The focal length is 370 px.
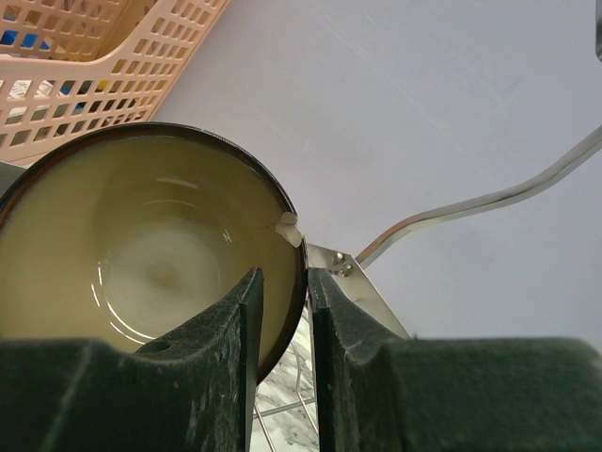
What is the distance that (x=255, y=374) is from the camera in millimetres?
118

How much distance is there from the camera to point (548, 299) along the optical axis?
51.6 cm

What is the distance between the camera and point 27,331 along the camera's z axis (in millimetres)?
132

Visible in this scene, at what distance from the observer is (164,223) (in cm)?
16.9

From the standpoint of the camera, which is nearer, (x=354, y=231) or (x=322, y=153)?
(x=322, y=153)

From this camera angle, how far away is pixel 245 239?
0.17 m

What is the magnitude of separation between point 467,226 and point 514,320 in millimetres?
172

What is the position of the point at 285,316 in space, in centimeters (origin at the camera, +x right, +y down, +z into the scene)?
(-0.7, 3.5, 14.5)

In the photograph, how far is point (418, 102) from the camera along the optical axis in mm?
425

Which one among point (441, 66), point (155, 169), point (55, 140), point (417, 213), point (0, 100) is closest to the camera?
point (155, 169)

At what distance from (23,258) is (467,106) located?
1.438 ft

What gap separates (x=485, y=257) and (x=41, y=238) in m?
0.50

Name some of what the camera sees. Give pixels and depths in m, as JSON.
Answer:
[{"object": "brown bowl", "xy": [161, 255], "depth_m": 0.170}]

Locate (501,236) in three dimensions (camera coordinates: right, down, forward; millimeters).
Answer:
(261, 12, 483)

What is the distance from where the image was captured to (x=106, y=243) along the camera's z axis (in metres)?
0.16

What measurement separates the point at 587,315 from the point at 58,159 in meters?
0.65

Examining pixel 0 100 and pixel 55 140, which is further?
pixel 55 140

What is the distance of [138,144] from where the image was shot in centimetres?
14.8
